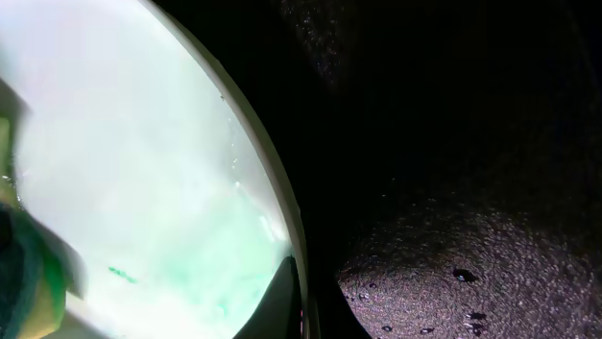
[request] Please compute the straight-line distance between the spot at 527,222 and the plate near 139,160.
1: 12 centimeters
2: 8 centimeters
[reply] 1: 12 centimeters
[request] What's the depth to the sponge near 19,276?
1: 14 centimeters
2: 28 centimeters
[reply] 1: 14 centimeters
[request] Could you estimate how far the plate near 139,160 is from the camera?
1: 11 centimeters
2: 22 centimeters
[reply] 1: 11 centimeters
